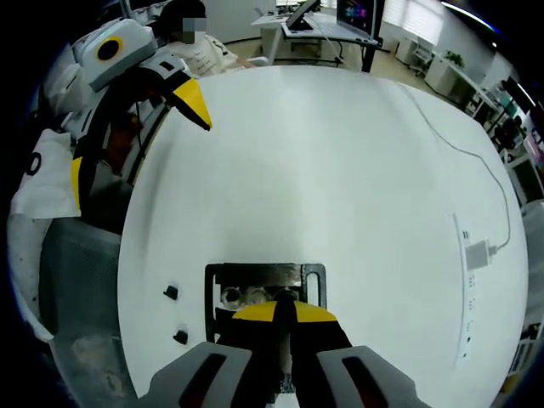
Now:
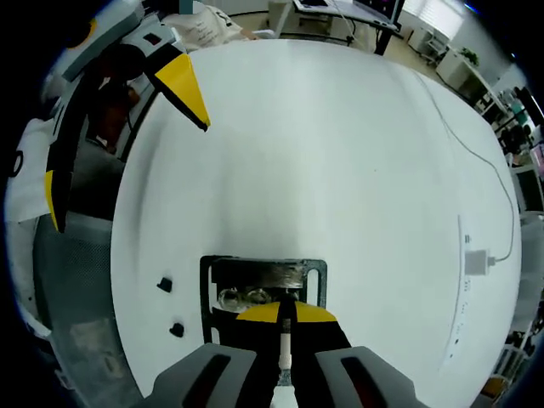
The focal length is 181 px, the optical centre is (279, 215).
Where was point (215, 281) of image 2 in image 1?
[219, 282]
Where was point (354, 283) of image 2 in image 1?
[353, 284]
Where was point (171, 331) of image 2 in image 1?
[174, 338]
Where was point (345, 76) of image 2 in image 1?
[335, 94]
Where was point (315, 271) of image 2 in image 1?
[314, 274]
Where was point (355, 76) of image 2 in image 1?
[344, 93]
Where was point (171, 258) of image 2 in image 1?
[177, 267]
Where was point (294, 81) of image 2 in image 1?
[288, 102]
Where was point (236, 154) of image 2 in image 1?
[237, 170]
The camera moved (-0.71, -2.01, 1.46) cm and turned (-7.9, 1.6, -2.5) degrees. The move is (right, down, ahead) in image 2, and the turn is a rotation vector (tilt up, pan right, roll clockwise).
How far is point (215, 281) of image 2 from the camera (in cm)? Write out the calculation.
In image 1: (219, 282)
Lens distortion: too large to triangulate
Estimated depth ≈ 14.0 cm
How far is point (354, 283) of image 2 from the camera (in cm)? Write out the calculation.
In image 1: (353, 284)
Lens distortion: too large to triangulate
Estimated depth ≈ 18.4 cm
